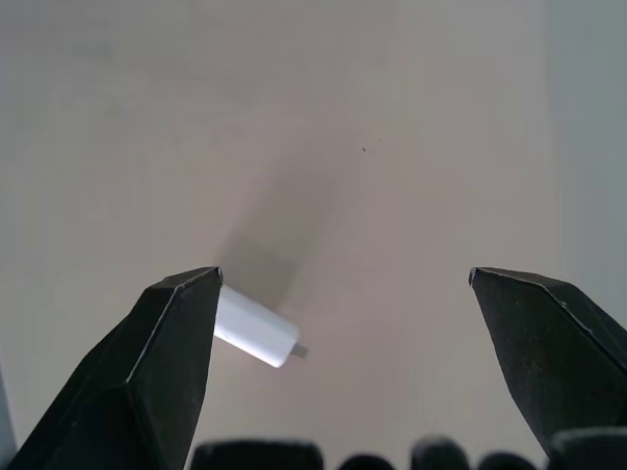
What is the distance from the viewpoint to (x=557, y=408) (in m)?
0.071

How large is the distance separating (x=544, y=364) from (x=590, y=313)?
1.3 centimetres

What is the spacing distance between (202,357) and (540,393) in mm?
67

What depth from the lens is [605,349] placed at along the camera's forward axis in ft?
0.203

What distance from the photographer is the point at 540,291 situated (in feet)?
0.247

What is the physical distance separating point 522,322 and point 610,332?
0.059 feet

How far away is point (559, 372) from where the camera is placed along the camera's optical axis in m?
0.071

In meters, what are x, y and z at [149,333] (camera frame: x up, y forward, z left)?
(-0.016, 0.065, 0.026)

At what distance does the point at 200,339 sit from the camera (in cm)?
8.7

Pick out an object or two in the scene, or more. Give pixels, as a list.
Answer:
- charger (257, 332)

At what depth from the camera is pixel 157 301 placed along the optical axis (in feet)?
0.240

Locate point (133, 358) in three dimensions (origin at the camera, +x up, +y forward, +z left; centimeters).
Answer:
(-1.9, 6.2, 2.7)

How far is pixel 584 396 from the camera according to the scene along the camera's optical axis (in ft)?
0.214

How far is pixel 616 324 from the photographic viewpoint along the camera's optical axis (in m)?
0.066
